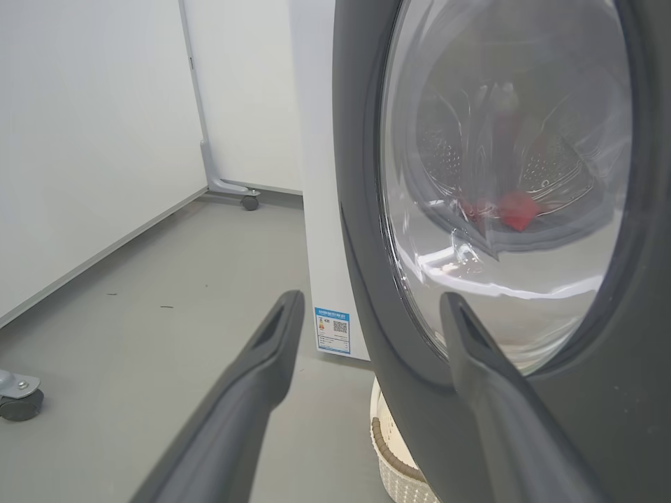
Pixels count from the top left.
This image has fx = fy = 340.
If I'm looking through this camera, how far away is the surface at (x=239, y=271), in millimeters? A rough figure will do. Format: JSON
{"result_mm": 971}
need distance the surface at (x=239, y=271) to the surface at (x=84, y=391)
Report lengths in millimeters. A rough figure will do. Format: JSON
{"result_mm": 428}
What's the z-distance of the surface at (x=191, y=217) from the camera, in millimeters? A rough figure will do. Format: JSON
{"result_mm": 1284}
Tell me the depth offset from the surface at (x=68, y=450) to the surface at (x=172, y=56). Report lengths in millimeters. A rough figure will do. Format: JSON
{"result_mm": 565}
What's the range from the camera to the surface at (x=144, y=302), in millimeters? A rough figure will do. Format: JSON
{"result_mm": 862}
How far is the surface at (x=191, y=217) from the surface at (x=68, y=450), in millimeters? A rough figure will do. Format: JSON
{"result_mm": 863}
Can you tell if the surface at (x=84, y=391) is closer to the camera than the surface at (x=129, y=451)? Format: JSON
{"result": false}
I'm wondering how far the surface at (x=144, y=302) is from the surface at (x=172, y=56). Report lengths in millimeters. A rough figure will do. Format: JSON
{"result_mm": 749}
